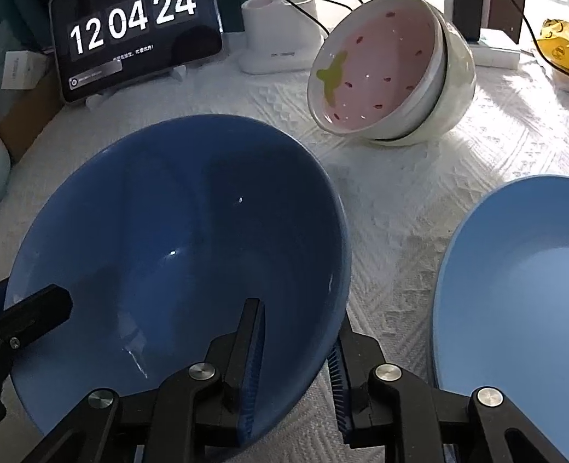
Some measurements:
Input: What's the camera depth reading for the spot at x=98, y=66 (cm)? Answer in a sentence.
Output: The distance between the lens and the spot at x=98, y=66 is 36.8 cm.
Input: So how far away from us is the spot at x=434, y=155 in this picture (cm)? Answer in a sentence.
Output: Looking through the camera, the spot at x=434, y=155 is about 24.1 cm away.
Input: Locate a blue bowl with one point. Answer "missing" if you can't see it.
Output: x=189, y=245
